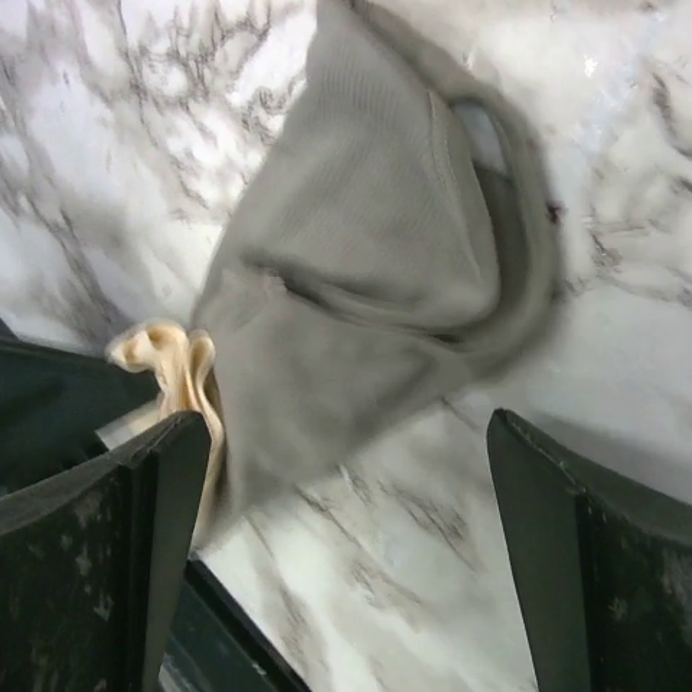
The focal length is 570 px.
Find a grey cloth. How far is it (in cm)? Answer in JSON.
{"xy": [382, 270], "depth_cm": 16.1}
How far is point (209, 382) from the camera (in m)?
0.201
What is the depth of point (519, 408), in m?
0.156
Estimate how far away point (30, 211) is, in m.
0.320
